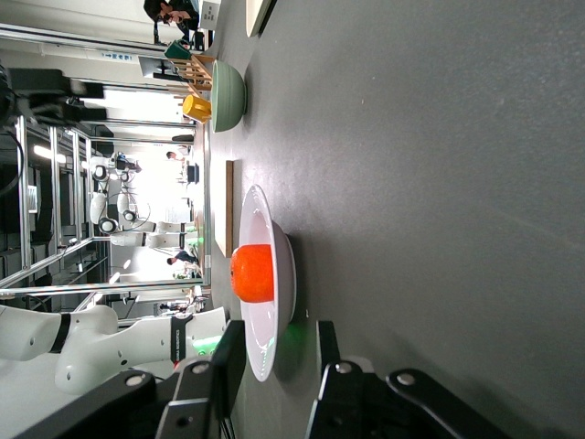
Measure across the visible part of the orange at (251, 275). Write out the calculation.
True size ~ 6.4 cm
Edges: (250, 244), (253, 302)
Apparent size = sqrt((253 - 250)**2 + (302 - 244)**2) = 58 px
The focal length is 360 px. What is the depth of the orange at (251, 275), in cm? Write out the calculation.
Depth = focal length * true size / apparent size = 360 * 6.4 / 58 = 39.7 cm
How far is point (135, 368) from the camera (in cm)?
85.3
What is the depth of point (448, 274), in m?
0.159
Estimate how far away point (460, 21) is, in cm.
15.2
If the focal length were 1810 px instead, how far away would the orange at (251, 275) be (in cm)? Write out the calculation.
Depth = focal length * true size / apparent size = 1810 * 6.4 / 58 = 199.7 cm
